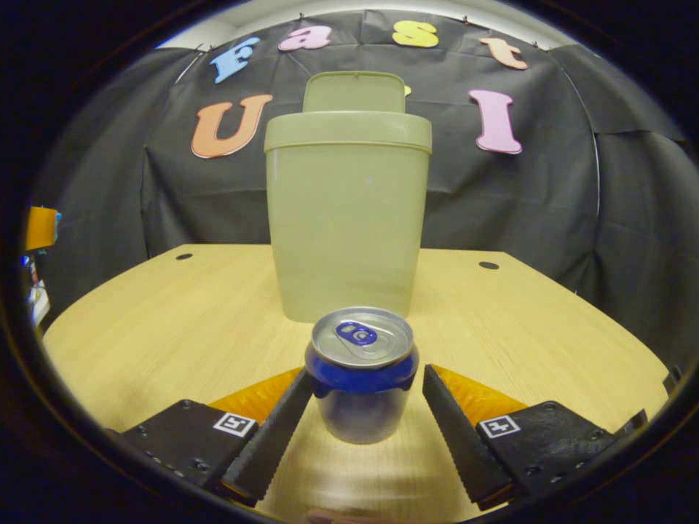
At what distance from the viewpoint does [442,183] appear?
0.641 meters

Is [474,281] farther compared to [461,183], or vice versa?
[461,183]

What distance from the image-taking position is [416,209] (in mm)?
260

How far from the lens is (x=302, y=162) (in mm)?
234

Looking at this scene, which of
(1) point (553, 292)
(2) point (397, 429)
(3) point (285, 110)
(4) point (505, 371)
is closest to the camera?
(2) point (397, 429)

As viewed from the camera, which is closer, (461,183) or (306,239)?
(306,239)

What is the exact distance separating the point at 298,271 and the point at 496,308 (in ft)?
1.045

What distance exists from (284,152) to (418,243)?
0.205m

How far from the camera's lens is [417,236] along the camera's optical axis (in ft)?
0.915

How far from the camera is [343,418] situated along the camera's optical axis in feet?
0.374

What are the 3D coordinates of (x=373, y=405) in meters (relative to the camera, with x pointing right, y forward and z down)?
(0.011, 0.104, 0.089)

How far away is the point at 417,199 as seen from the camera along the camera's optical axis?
255 millimetres

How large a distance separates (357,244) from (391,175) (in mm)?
100

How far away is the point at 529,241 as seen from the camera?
24.48 inches

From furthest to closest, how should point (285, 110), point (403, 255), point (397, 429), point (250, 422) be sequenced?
point (285, 110)
point (403, 255)
point (397, 429)
point (250, 422)

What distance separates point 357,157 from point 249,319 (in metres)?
0.277

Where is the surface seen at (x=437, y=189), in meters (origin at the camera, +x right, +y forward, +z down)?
(0.265, 0.650, -0.257)

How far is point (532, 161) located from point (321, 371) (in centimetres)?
86.9

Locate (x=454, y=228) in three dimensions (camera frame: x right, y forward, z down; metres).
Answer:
(0.332, 0.680, -0.123)

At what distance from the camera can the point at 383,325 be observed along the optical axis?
130 millimetres

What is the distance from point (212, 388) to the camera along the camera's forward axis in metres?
0.169

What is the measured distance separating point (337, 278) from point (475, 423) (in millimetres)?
243

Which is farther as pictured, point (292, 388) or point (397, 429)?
point (397, 429)
